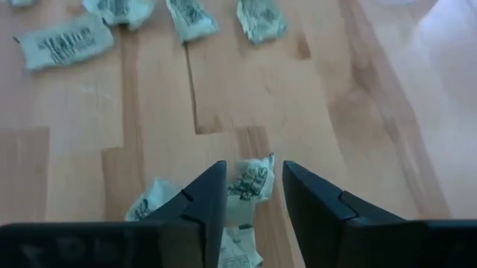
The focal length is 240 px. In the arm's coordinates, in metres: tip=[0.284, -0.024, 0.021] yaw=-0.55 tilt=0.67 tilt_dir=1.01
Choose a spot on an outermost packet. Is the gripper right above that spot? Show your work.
Outermost packet: at (196, 25)
Spot straight below the gripper: (255, 181)
Error right in the image ≈ -0.038 m
Error up in the image ≈ 0.104 m
Image right, in the arm's axes = (cos(yaw), sin(yaw)) = (cos(-0.55), sin(-0.55)) = (0.853, -0.523)
Image up, in the arm's axes = (-sin(yaw), cos(yaw)) = (0.523, 0.853)
Move = error right × image right + error up × image up = -0.038 × (0.853, -0.523) + 0.104 × (0.523, 0.853) = (0.022, 0.109) m
New position = tip + move = (0.284, -0.024) + (0.022, 0.109) = (0.306, 0.085) m
Distance to move = √(0.022² + 0.109²) = 0.111 m
Lined up (within 0.02 m)? 0.111 ≥ 0.02, so no
